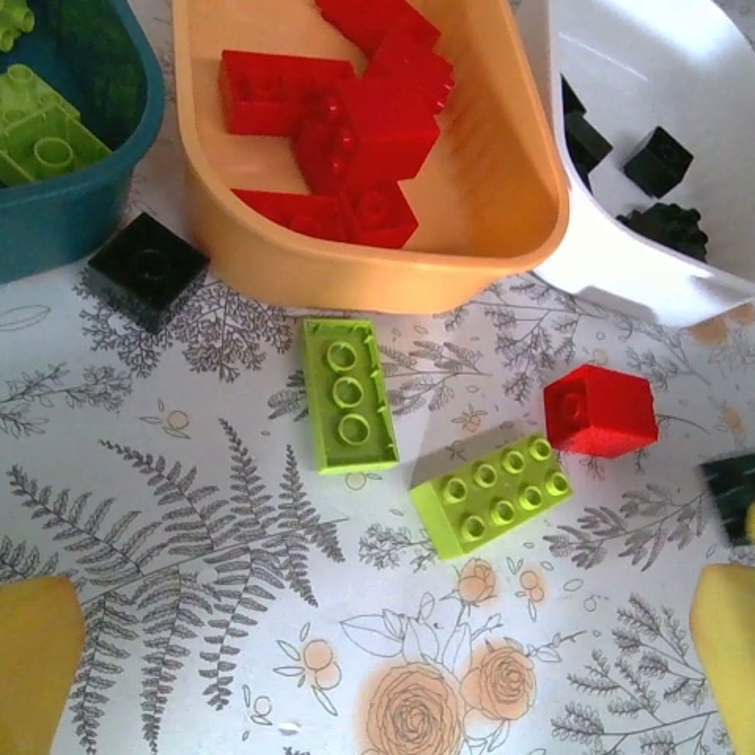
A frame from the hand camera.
1. After a quarter turn counterclockwise, is the red lego at pixel (600, 409) below or above the lime green lego at pixel (345, 386)?
above
2. A guess about which side of the lime green lego at pixel (345, 386) the red lego at pixel (600, 409) is on turned out correct. Which side was guessed, left or right?
right
